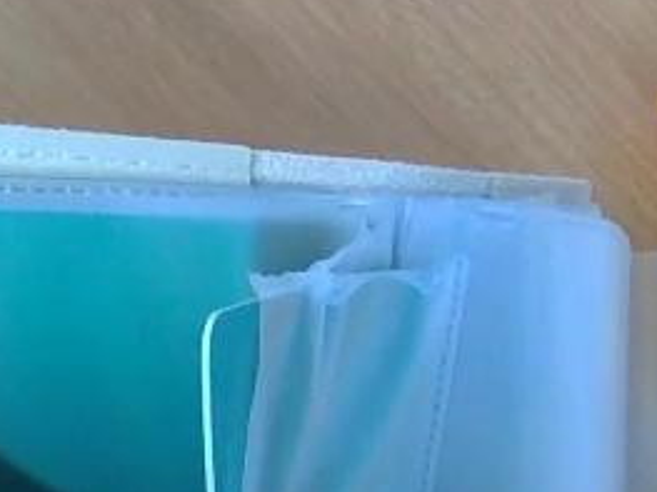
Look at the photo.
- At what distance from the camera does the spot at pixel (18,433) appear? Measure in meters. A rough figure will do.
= 0.10
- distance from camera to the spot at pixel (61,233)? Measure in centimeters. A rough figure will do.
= 10
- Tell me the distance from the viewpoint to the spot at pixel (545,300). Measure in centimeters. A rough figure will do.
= 13
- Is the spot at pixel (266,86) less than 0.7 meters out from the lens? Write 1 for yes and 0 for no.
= 1
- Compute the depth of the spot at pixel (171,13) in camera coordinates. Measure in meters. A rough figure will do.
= 0.31
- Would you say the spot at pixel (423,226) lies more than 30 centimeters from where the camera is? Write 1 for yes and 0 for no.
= 0
